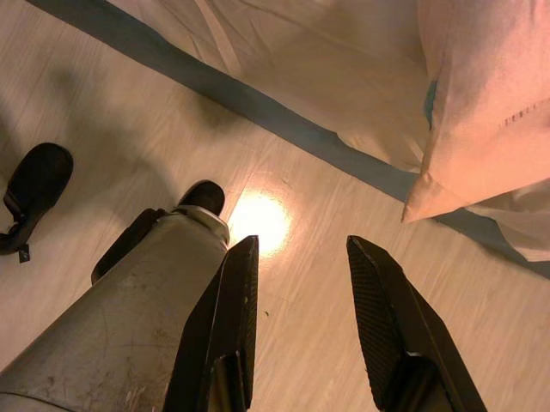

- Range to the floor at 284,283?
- The floor at 284,283 lies at roughly 66.6 centimeters from the camera.
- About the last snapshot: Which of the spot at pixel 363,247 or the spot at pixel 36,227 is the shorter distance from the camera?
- When the spot at pixel 363,247 and the spot at pixel 36,227 are compared by distance to the camera, the closer is the spot at pixel 363,247.
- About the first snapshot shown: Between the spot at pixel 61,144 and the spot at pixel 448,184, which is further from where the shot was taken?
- Of the spot at pixel 448,184 and the spot at pixel 61,144, the more remote from the camera is the spot at pixel 61,144.
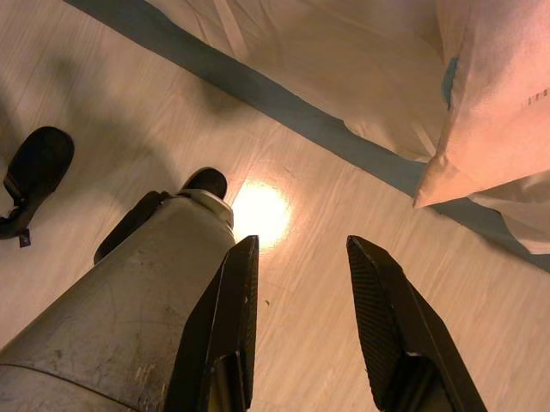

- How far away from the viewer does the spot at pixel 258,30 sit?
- The spot at pixel 258,30 is at a depth of 27.3 centimeters.
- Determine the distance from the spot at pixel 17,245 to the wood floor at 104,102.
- Straight-line distance, the spot at pixel 17,245 to the wood floor at 104,102: 27.2 centimeters.
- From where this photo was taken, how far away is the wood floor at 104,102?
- Relative to the camera, the wood floor at 104,102 sits at a depth of 56.7 centimeters.
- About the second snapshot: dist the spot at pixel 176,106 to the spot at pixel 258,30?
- The distance of the spot at pixel 176,106 from the spot at pixel 258,30 is about 35.3 centimeters.
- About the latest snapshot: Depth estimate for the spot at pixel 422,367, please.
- Measured from the camera, the spot at pixel 422,367 is 6.8 centimeters away.
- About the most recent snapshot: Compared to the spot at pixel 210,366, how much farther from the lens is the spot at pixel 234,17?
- How much farther the spot at pixel 234,17 is than the spot at pixel 210,366 from the camera: 20.6 centimeters.
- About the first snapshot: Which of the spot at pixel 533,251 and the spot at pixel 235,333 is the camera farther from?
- Given the spot at pixel 533,251 and the spot at pixel 235,333, the farther one from the lens is the spot at pixel 533,251.
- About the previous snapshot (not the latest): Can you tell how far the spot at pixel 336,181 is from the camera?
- In camera coordinates, the spot at pixel 336,181 has a depth of 67.5 centimeters.
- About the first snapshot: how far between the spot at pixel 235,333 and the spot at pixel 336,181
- Going straight from the spot at pixel 235,333 to the spot at pixel 336,181 covers 62.0 centimeters.
